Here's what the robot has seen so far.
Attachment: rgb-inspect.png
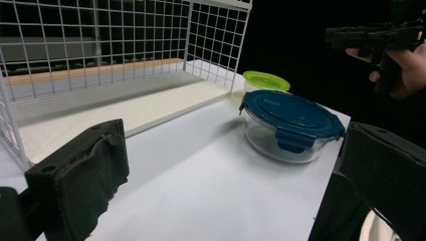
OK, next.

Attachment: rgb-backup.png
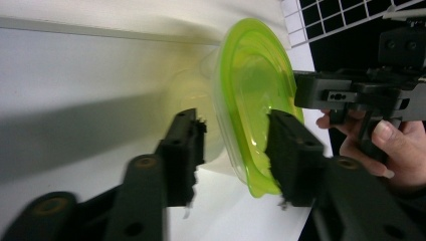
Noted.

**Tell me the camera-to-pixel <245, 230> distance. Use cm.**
Estimated at 19.5 cm.

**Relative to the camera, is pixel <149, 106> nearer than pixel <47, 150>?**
Nope.

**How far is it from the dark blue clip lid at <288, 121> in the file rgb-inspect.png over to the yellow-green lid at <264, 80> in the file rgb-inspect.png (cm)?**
roughly 21.7 cm

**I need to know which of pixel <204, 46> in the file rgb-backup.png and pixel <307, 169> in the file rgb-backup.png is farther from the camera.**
pixel <204, 46> in the file rgb-backup.png

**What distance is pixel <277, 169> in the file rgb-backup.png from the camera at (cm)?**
Around 9.0 cm.

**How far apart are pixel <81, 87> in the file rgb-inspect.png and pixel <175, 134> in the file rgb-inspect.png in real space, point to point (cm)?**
Estimated: 21.7 cm.

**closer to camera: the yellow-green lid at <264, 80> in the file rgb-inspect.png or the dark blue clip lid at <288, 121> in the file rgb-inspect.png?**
The dark blue clip lid is closer to the camera.

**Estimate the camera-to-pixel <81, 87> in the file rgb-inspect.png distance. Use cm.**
Maybe 40.6 cm.

